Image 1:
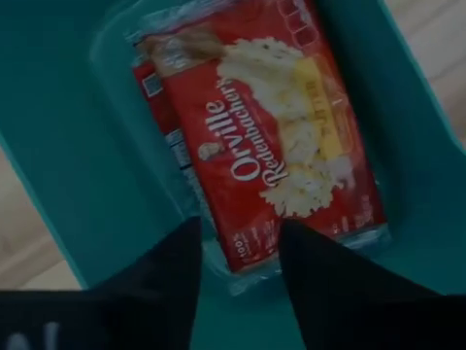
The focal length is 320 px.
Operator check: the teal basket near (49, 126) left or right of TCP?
The teal basket near (49, 126)? left.
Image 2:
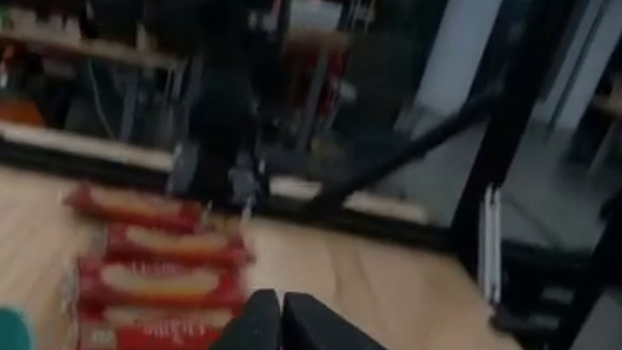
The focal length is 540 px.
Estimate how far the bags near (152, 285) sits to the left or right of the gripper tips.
Just about 0.092 metres to the left.
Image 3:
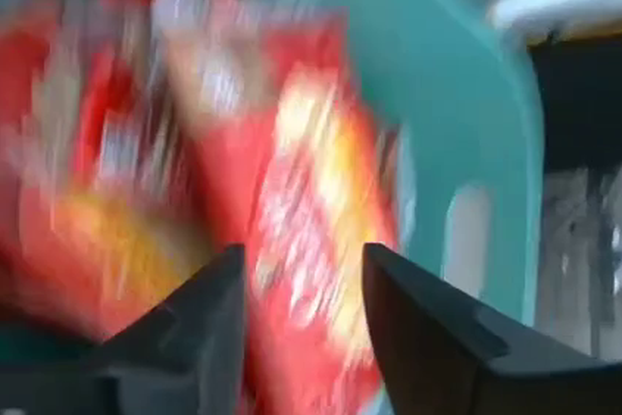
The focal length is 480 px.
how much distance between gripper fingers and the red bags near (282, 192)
0.051 metres.
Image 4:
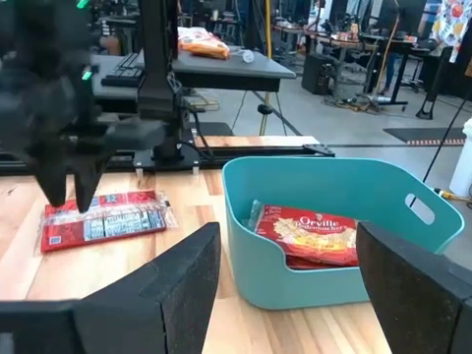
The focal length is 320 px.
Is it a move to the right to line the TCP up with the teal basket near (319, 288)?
Yes
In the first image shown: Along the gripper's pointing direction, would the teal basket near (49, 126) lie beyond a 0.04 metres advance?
Yes
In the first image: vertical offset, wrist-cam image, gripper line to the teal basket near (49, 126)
0.027 metres up in the wrist view.
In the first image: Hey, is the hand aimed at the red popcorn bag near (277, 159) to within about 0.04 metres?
Yes
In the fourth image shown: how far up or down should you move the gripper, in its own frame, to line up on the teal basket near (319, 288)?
Shift 0.181 metres down to line up.
